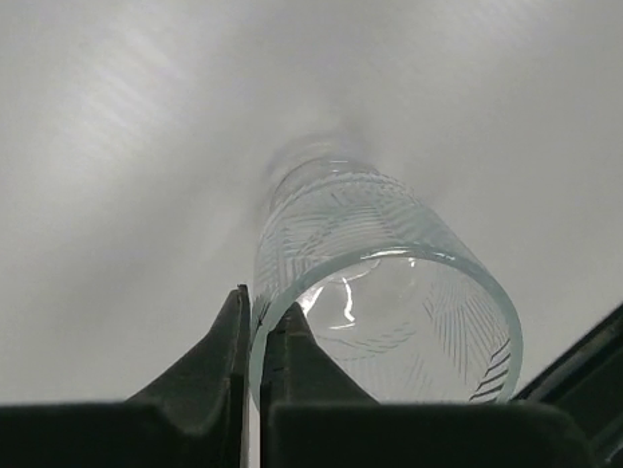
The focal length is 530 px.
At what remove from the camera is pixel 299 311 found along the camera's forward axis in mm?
129

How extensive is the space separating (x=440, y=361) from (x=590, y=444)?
152mm

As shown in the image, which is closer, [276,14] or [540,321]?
[276,14]

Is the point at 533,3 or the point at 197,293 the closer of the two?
the point at 533,3

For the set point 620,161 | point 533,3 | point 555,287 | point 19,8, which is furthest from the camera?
point 555,287

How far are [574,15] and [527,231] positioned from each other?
0.330ft

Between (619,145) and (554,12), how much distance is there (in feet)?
0.243

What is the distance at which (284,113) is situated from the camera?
0.228 m

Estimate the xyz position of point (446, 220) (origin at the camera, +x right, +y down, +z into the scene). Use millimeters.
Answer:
(66, -6, 259)

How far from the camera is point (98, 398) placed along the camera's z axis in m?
0.278

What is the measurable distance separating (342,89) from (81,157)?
0.383ft

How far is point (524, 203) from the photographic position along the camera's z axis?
26.0 cm

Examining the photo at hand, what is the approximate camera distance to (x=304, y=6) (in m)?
0.212

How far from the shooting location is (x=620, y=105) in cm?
24.5

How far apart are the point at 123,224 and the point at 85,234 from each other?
19mm

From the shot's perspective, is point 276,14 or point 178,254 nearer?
point 276,14

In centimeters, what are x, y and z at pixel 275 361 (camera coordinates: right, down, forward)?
(-0.7, 2.4, 9.6)

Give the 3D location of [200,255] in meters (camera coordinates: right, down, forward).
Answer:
(-0.053, 0.010, 0.250)

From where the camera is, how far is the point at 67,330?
258mm

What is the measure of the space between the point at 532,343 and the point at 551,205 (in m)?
0.084

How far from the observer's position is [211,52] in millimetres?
215

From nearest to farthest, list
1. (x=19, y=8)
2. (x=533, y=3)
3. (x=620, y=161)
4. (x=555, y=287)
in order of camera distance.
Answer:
(x=19, y=8) < (x=533, y=3) < (x=620, y=161) < (x=555, y=287)

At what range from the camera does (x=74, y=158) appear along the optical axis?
225 mm
